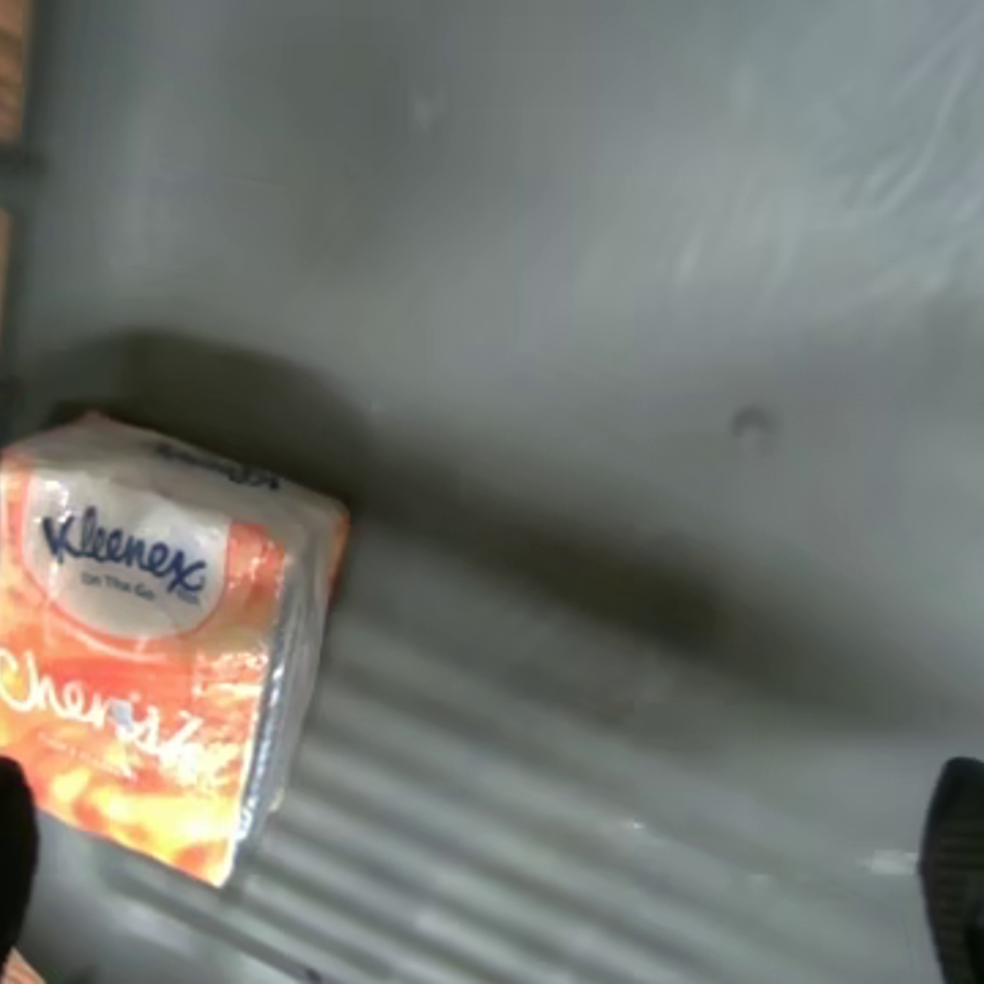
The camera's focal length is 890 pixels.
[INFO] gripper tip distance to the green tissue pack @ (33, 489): no green tissue pack in view
